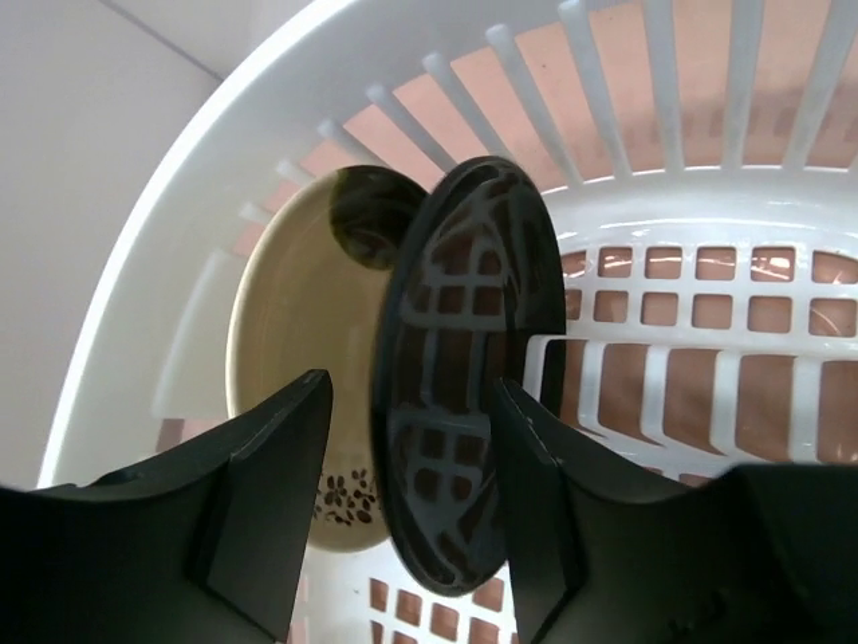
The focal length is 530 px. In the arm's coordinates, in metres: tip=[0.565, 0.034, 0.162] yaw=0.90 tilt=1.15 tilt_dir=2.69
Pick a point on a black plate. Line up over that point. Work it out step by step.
Black plate: at (463, 364)
Spot straight below the gripper: (407, 385)
Gap right in the picture: about 0.007 m
Gap up in the picture: about 0.009 m
Picture right, in the arm's axes = (cos(yaw), sin(yaw)) = (cos(0.90), sin(0.90)) = (0.622, 0.783)
Picture up, in the arm's axes = (-sin(yaw), cos(yaw)) = (-0.783, 0.622)
Move = gap right * picture right + gap up * picture up = 0.007 * (0.622, 0.783) + 0.009 * (-0.783, 0.622) = (-0.003, 0.011) m
Target = tip + move = (0.565, 0.034) + (-0.003, 0.011) = (0.562, 0.045) m
Length of the move = sqrt((-0.003)^2 + 0.011^2) = 0.011 m
Lined up before the move (within 0.02 m)? 0.011 < 0.02, so yes
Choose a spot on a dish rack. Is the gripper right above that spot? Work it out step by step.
Dish rack: at (176, 242)
Spot straight below the gripper: (407, 385)
Gap right in the picture: about -0.088 m
Gap up in the picture: about 0.054 m
Picture right, in the arm's axes = (cos(yaw), sin(yaw)) = (cos(0.90), sin(0.90)) = (0.622, 0.783)
Picture up, in the arm's axes = (-sin(yaw), cos(yaw)) = (-0.783, 0.622)
Move = gap right * picture right + gap up * picture up = -0.088 * (0.622, 0.783) + 0.054 * (-0.783, 0.622) = (-0.097, -0.035) m
Target = tip + move = (0.565, 0.034) + (-0.097, -0.035) = (0.468, -0.001) m
Length of the move = sqrt((-0.097)^2 + (-0.035)^2) = 0.103 m
Lined up (within 0.02 m)? 0.103 >= 0.02, so no
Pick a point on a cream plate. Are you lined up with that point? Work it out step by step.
Cream plate: at (302, 324)
Spot straight below the gripper: (407, 385)
Gap right in the picture: about -0.049 m
Gap up in the picture: about 0.025 m
Picture right, in the arm's axes = (cos(yaw), sin(yaw)) = (cos(0.90), sin(0.90)) = (0.622, 0.783)
Picture up, in the arm's axes = (-sin(yaw), cos(yaw)) = (-0.783, 0.622)
Move = gap right * picture right + gap up * picture up = -0.049 * (0.622, 0.783) + 0.025 * (-0.783, 0.622) = (-0.050, -0.023) m
Target = tip + move = (0.565, 0.034) + (-0.050, -0.023) = (0.515, 0.011) m
Length of the move = sqrt((-0.050)^2 + (-0.023)^2) = 0.055 m
Lined up (within 0.02 m)? 0.055 >= 0.02, so no
